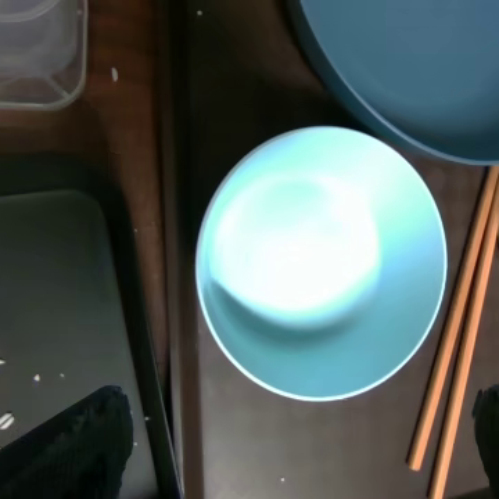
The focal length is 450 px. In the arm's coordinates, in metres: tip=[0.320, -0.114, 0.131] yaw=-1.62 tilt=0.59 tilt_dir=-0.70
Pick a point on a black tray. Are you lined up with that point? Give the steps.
Black tray: at (3, 262)
Spot straight below the gripper: (210, 334)
Error right in the picture ≈ -0.080 m
Error up in the picture ≈ 0.028 m
Picture right, in the arm's axes = (cos(yaw), sin(yaw)) = (cos(-1.62), sin(-1.62)) = (-0.049, -0.999)
Picture up, in the arm's axes = (-sin(yaw), cos(yaw)) = (0.999, -0.049)
Move = error right × picture right + error up × picture up = -0.080 × (-0.049, -0.999) + 0.028 × (0.999, -0.049) = (0.032, 0.079) m
Goal = tip + move = (0.320, -0.114) + (0.032, 0.079) = (0.352, -0.035) m
Length of the move = √(0.032² + 0.079²) = 0.085 m
Lined up (within 0.02 m)? 0.085 ≥ 0.02, so no
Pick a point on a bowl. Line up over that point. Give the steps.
Bowl: at (320, 247)
Spot straight below the gripper: (210, 334)
Error right in the picture ≈ 0.066 m
Error up in the picture ≈ 0.036 m
Picture right, in the arm's axes = (cos(yaw), sin(yaw)) = (cos(-1.62), sin(-1.62)) = (-0.049, -0.999)
Picture up, in the arm's axes = (-sin(yaw), cos(yaw)) = (0.999, -0.049)
Move = error right × picture right + error up × picture up = 0.066 × (-0.049, -0.999) + 0.036 × (0.999, -0.049) = (0.033, -0.068) m
Goal = tip + move = (0.320, -0.114) + (0.033, -0.068) = (0.353, -0.182) m
Length of the move = √(0.033² + (-0.068)²) = 0.076 m
Already lined up (within 0.02 m)? 0.076 ≥ 0.02, so no
